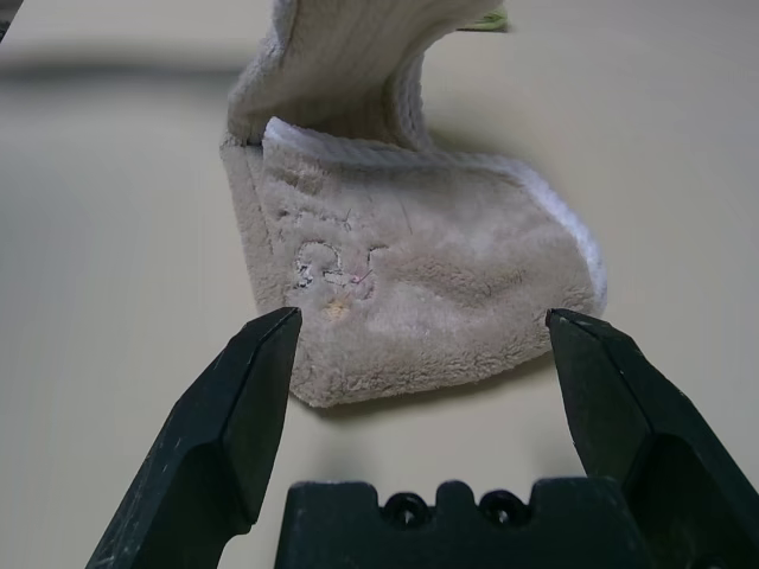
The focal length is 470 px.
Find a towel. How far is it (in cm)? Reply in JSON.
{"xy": [422, 260], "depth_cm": 20.2}
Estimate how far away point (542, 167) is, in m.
0.290
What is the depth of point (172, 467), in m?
0.070
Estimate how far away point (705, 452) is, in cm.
7.1
